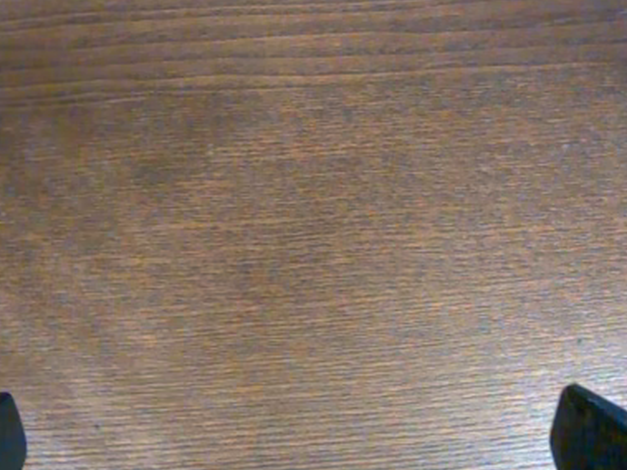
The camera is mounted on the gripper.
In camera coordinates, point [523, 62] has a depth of 18.1cm.
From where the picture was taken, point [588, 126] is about 18.2cm away.
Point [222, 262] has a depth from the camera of 18.5cm.
